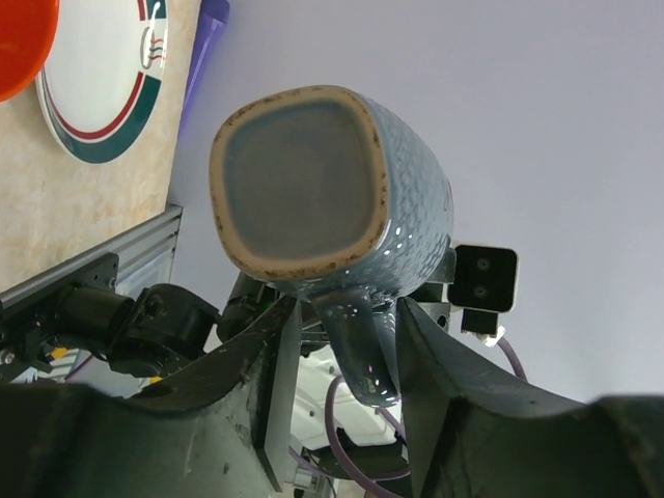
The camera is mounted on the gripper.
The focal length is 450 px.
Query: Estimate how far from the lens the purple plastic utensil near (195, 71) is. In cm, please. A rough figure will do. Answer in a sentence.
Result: I'd estimate 65 cm.
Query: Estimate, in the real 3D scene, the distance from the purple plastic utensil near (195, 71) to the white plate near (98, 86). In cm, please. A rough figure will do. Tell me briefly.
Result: Somewhere around 27 cm.
